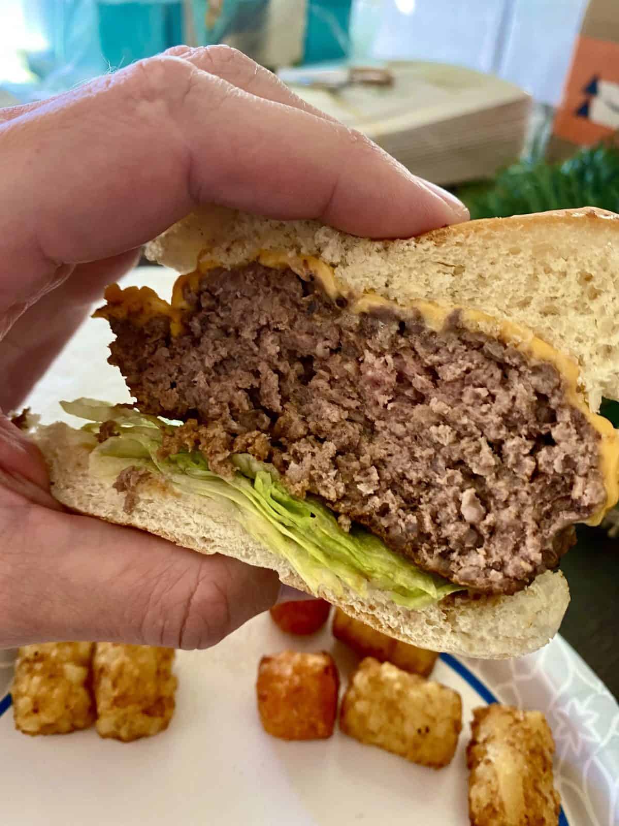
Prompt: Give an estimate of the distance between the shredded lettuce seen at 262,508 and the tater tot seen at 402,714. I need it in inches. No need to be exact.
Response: Around 3 inches.

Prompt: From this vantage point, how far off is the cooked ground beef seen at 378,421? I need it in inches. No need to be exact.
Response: I'd say 8 inches.

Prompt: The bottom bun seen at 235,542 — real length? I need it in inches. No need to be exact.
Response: Somewhere around 4 inches.

